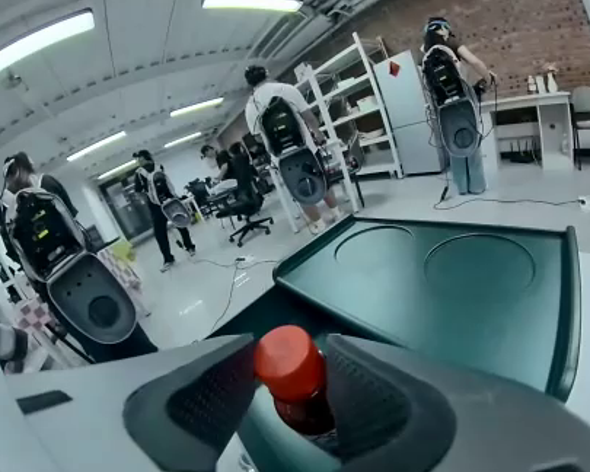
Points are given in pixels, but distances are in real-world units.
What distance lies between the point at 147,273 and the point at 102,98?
120.40 inches

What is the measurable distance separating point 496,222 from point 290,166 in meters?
1.600

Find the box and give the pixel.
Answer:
(567, 296)

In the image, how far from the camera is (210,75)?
3.646 metres

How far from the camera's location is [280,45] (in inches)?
120.90

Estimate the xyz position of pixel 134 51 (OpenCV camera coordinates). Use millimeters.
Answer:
(-2140, -2450, 1987)

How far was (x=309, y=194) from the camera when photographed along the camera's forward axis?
1727 millimetres

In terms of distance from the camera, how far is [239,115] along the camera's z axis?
4961 millimetres

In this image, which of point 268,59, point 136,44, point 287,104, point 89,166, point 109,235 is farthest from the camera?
point 109,235

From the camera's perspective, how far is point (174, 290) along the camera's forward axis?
2285 mm

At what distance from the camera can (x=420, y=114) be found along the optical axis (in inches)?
88.36

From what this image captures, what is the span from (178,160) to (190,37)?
10.377 ft

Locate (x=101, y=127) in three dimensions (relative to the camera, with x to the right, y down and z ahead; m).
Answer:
(-4.012, -2.217, 3.360)

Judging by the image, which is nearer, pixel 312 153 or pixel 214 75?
pixel 312 153

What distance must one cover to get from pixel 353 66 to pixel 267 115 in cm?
271.2

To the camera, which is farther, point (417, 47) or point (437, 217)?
point (417, 47)

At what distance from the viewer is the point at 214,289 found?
2.001m

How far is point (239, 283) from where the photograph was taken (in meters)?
1.924
